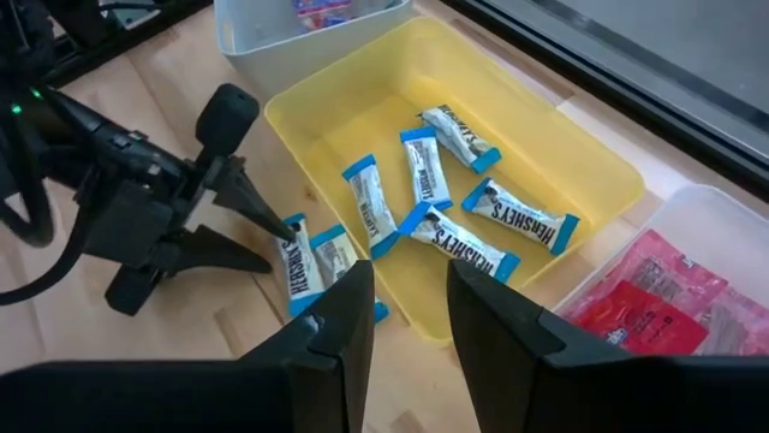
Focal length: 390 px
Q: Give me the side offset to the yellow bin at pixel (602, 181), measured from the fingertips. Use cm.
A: right: 15.8 centimetres
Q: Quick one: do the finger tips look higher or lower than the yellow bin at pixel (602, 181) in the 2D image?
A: lower
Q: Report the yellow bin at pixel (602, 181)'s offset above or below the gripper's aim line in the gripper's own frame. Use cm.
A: down: 2.5 centimetres
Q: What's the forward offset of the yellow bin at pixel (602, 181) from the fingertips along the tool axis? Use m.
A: ~0.192 metres
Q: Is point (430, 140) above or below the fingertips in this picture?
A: above
